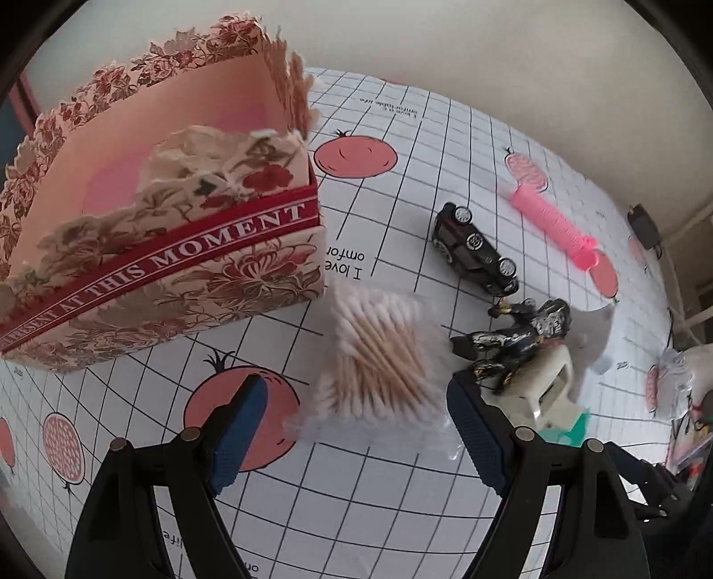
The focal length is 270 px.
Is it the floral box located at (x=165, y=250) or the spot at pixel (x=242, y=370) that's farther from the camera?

spot at pixel (x=242, y=370)

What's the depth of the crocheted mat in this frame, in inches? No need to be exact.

no crocheted mat visible

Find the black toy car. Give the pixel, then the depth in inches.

(x=475, y=250), 6 in

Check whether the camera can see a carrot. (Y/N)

N

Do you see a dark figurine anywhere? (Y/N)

Y

